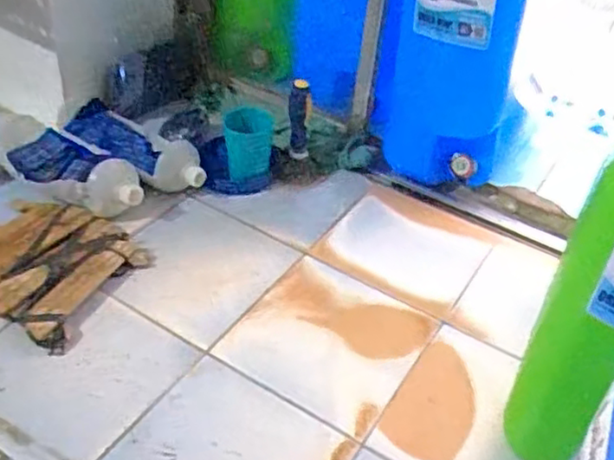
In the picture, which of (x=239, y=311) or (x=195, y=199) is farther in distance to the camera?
(x=195, y=199)

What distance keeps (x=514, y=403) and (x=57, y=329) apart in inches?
19.26

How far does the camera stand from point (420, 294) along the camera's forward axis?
89.2cm

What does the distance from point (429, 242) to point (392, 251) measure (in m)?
0.057

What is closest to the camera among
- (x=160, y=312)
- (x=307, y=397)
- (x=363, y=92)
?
(x=307, y=397)

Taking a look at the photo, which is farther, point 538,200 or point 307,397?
point 538,200

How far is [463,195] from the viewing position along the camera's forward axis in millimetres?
1010

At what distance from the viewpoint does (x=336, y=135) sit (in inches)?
40.53

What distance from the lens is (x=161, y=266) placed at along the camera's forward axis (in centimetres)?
86.6

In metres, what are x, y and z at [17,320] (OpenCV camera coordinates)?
(-0.317, 0.099, 0.771)

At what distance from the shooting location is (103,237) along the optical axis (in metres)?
0.865

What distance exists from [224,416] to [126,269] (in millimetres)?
239

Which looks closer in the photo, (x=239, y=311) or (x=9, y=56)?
(x=239, y=311)

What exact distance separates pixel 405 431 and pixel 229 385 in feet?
0.635

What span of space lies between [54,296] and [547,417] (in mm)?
540

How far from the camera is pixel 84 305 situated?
2.586 feet

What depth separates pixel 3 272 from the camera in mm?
810

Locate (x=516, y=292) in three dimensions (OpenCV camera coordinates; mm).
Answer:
(281, 83, 892)

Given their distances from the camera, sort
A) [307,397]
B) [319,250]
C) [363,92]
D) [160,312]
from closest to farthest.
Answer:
[307,397], [160,312], [319,250], [363,92]

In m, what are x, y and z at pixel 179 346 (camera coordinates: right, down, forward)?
(-0.140, 0.129, 0.769)

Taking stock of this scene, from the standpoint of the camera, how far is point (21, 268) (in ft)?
2.678

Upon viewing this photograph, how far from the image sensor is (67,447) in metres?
0.667

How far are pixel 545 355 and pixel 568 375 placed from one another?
0.027 meters
